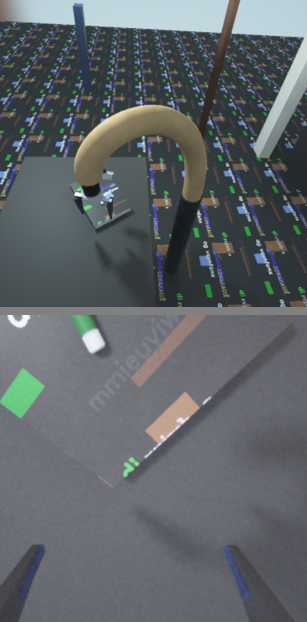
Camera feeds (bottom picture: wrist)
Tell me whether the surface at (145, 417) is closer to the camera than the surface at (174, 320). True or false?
false
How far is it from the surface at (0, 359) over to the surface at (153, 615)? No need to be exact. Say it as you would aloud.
three hundred twenty-nine millimetres
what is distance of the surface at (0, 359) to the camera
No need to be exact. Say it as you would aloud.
one hundred twenty-five millimetres
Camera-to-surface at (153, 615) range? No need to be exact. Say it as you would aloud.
three hundred ten millimetres
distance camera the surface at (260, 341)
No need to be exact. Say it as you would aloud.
one hundred thirty-seven millimetres
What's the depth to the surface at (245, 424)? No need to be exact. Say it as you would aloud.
one hundred eighty-nine millimetres
